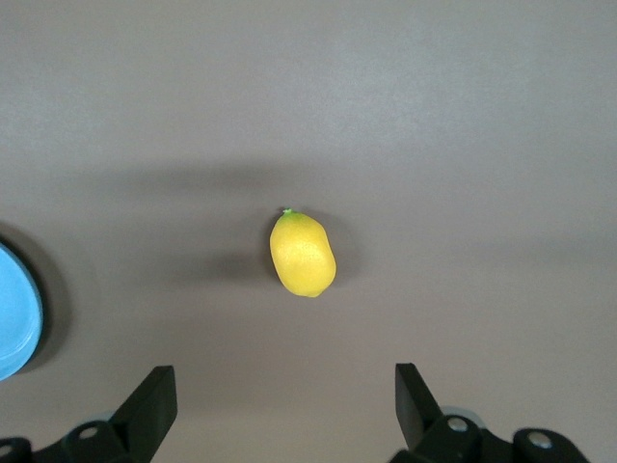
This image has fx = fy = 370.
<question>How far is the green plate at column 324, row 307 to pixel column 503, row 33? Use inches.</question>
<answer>can't see any green plate</answer>
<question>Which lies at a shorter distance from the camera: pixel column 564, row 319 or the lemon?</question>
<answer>the lemon</answer>
